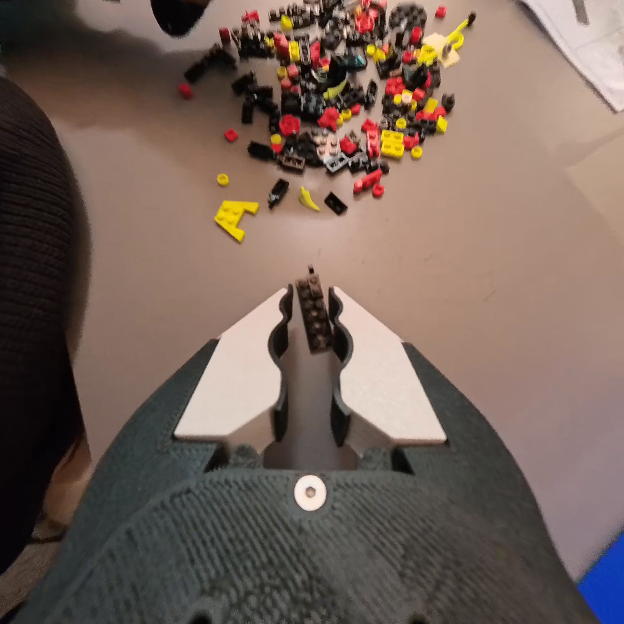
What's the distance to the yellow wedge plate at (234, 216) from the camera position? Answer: The distance from the camera to the yellow wedge plate at (234, 216) comes out to 7.3 in.
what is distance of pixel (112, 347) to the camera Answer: From the lens, pixel (112, 347) is about 6.7 in away.
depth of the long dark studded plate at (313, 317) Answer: The distance between the lens and the long dark studded plate at (313, 317) is 6.8 in.
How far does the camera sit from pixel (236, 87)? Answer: The distance between the lens and pixel (236, 87) is 8.2 in.
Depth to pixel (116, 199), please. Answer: From the lens, pixel (116, 199) is about 7.7 in away.
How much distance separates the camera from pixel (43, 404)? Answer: The camera is separated from pixel (43, 404) by 6.5 in.
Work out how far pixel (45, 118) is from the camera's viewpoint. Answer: Pixel (45, 118) is at a depth of 7.6 in.
